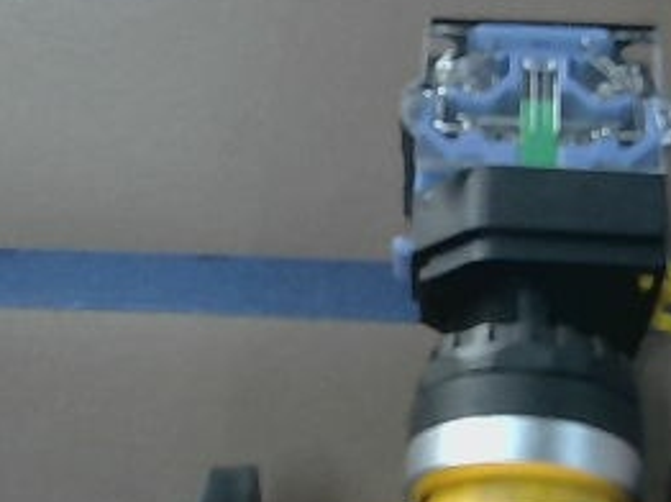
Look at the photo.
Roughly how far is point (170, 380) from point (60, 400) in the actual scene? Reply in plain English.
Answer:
They're about 1.6 cm apart.
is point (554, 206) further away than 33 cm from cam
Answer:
No
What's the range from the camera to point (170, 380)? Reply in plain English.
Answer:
It's about 17.4 cm away.
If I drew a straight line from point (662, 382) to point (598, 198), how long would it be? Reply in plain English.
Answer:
Best guess: 3.6 cm.
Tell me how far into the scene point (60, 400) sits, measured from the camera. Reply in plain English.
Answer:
Maybe 17.4 cm.
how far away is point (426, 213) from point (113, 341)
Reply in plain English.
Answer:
roughly 5.3 cm
